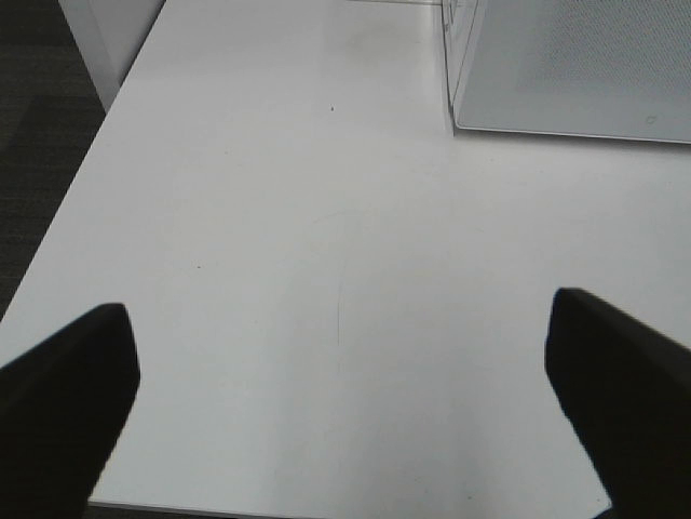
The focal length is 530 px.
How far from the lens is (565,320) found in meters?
0.114

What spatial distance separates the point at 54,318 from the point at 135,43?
1.174ft

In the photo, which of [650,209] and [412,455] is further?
[650,209]

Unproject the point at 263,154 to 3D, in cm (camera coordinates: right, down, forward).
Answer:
(-7.7, -7.9, 51.8)

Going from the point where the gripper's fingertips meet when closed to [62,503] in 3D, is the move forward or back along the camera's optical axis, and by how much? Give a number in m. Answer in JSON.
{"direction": "back", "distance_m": 0.028}

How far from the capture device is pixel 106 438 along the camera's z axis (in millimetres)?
108

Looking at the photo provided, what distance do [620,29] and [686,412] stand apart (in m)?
0.430

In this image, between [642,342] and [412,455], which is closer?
[642,342]

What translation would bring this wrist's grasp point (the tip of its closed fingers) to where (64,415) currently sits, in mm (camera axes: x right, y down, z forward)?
(-49, 0, -27)

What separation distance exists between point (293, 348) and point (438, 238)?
15.8cm

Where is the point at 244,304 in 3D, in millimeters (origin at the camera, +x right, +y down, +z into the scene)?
(-77, 53, 413)

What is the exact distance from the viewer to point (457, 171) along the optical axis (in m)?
0.509

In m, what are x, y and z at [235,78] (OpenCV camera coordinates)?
(-0.119, -0.174, 0.593)

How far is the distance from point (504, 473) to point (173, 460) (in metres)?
0.210

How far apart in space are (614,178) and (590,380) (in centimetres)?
45.6

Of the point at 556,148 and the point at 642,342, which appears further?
the point at 556,148

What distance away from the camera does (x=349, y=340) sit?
39.6 centimetres

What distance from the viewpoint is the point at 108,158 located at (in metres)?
0.510

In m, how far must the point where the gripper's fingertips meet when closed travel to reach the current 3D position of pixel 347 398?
0.260

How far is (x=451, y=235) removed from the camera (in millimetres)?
460

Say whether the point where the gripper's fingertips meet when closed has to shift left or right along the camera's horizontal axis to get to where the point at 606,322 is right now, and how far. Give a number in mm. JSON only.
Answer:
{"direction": "right", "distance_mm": 49}

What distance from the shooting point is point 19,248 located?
1.355m

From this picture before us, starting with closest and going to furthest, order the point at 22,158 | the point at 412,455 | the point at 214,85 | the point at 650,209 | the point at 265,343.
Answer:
the point at 412,455 → the point at 265,343 → the point at 650,209 → the point at 214,85 → the point at 22,158

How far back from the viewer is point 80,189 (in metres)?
0.484

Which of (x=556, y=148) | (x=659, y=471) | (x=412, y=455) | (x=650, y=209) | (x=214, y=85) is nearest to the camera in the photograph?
(x=659, y=471)

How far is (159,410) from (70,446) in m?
0.287

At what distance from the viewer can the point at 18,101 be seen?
5.652 feet
